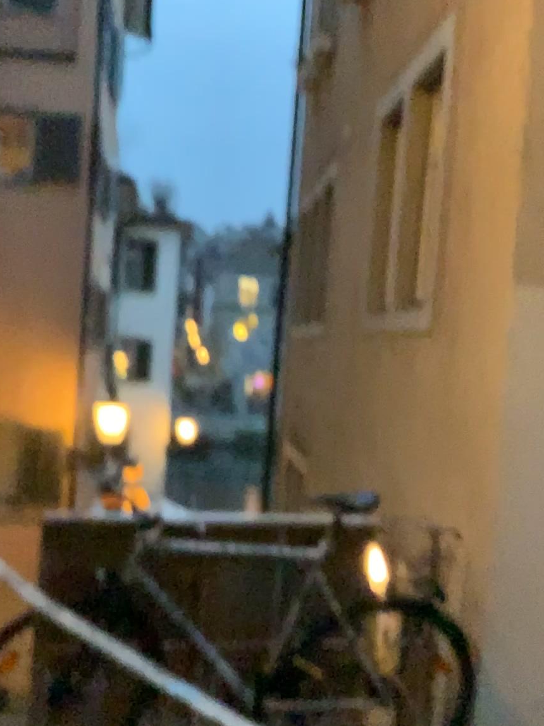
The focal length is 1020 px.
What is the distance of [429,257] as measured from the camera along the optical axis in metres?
4.85

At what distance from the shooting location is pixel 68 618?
2410 millimetres

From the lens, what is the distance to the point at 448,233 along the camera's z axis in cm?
473

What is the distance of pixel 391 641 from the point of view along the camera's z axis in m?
3.72

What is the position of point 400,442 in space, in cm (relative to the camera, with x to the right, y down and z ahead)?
(61, 38, 484)

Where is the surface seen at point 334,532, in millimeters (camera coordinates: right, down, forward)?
(234, 638, 3828)

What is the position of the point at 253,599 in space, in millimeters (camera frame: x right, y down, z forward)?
(-68, 875, 3774)

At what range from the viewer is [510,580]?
3778 mm

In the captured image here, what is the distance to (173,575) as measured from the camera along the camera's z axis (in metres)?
3.71

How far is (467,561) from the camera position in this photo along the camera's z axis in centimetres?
398

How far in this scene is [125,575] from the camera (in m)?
3.59

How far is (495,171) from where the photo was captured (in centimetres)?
403
